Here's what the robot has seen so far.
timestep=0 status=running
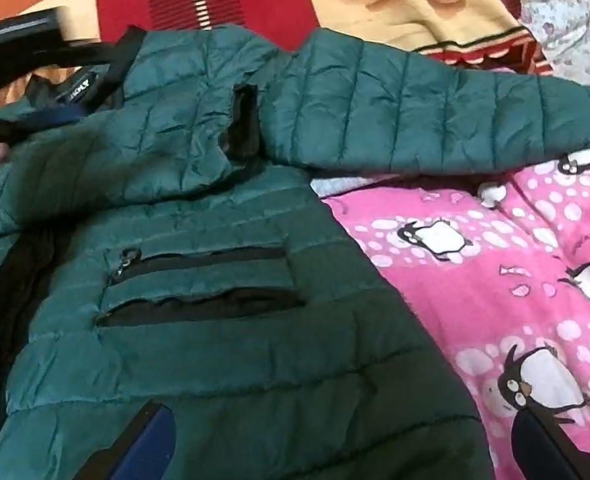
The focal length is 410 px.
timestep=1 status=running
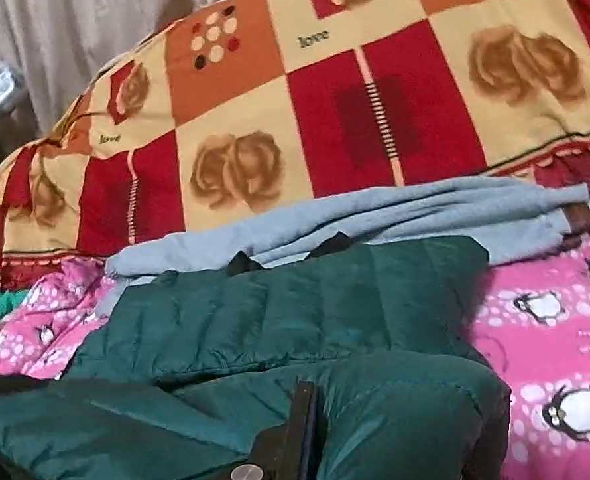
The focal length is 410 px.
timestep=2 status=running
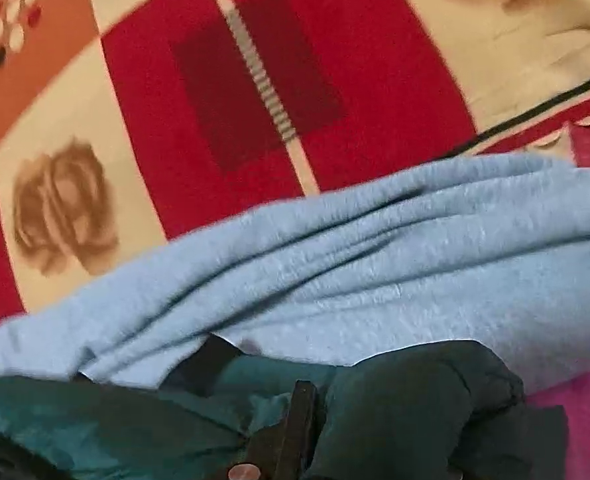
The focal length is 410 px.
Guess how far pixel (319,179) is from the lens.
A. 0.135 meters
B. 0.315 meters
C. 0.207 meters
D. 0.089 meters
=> B
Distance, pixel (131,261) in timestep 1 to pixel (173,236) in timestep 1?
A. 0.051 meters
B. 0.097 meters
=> B
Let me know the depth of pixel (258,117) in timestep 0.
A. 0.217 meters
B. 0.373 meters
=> B
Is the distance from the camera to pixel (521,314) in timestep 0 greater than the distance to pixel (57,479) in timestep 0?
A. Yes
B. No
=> A
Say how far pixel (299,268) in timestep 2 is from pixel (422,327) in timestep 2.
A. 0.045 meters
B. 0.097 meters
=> B
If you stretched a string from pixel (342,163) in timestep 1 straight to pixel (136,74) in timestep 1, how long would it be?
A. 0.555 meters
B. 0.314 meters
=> A
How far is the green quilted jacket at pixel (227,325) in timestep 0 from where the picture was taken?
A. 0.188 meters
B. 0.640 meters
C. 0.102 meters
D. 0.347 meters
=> A
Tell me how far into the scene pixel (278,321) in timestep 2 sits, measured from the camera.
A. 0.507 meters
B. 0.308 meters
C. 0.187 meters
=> B
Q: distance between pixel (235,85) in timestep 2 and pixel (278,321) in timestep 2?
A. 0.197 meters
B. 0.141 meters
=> A
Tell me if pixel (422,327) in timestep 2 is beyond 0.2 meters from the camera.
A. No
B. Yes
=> B
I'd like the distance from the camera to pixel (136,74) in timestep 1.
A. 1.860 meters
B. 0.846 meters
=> B
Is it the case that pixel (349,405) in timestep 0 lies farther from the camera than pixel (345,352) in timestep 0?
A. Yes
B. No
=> B
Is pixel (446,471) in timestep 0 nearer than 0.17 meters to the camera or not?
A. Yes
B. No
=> A
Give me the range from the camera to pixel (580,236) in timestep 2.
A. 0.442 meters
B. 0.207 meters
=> B
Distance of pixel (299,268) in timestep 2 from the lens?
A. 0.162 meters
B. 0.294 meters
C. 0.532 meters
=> B
